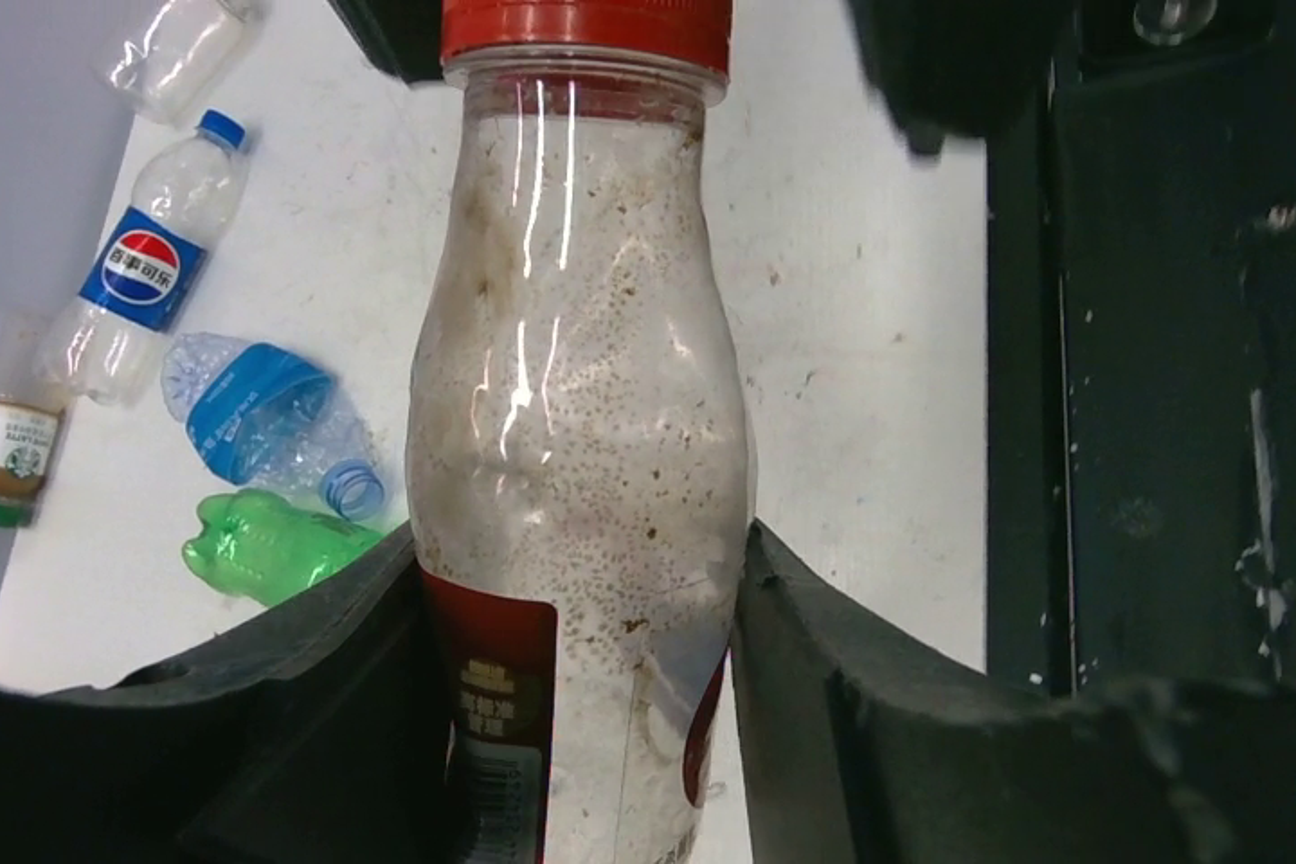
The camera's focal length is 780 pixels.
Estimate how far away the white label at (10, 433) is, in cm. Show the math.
Real size ≈ 4.7 cm
Edges: (2, 467), (18, 406)
Size in the image = sqrt((18 - 2)^2 + (467 - 406)^2) = 63 px
Depth = focal length * real size / size in the image = 780 * 4.7 / 63 = 58.2 cm
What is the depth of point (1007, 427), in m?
0.330
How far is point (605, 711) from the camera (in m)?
0.107
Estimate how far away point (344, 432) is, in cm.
47.6
